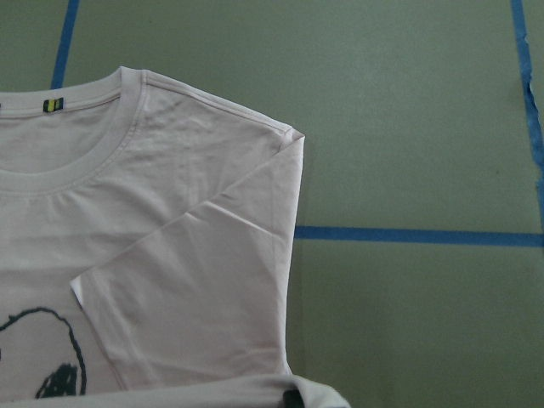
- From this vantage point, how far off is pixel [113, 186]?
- ~30.9 centimeters.
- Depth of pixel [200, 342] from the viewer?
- ~27.5 centimeters.
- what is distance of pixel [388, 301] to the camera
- ~28.2 centimeters.
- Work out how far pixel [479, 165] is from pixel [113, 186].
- ~28.8 centimeters.
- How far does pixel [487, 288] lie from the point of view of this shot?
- ~28.2 centimeters.
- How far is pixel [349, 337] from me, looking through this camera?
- ~27.6 centimeters.
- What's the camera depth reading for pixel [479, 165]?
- ~30.8 centimeters.
